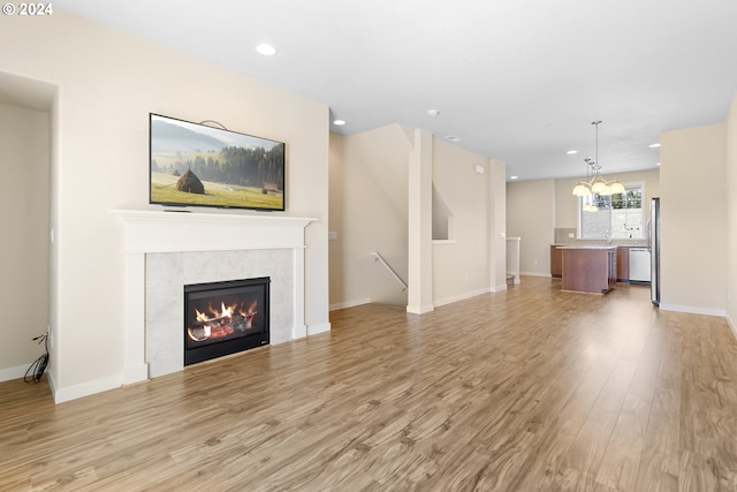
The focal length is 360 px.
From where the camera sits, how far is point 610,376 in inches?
119

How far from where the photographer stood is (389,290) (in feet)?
21.6

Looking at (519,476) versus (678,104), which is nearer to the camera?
(519,476)

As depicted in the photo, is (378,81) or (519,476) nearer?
(519,476)

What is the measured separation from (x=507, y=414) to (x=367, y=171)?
457 cm

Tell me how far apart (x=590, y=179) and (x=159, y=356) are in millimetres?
10488

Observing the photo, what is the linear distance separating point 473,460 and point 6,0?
406 centimetres

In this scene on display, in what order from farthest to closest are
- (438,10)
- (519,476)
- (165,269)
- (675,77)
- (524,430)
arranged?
1. (675,77)
2. (165,269)
3. (438,10)
4. (524,430)
5. (519,476)

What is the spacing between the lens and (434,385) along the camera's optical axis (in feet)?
9.37

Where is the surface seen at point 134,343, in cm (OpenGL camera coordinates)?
(-189, -79, -293)

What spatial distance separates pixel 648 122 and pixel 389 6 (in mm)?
4657

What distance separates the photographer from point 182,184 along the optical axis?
3158 mm

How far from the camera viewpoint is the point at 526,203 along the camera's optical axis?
35.4 ft

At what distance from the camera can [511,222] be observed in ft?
36.4

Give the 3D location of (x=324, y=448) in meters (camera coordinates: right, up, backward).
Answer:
(-0.24, -1.12, -2.00)

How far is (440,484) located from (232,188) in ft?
9.70

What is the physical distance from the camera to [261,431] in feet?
7.14

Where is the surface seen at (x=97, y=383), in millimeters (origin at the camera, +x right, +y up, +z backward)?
(-2073, -1047, -2768)

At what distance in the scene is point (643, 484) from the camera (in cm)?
170

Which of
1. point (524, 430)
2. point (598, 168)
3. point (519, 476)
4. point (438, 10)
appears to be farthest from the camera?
point (598, 168)

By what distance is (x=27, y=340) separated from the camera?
10.3ft

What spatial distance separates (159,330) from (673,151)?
287 inches

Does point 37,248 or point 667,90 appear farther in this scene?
point 667,90
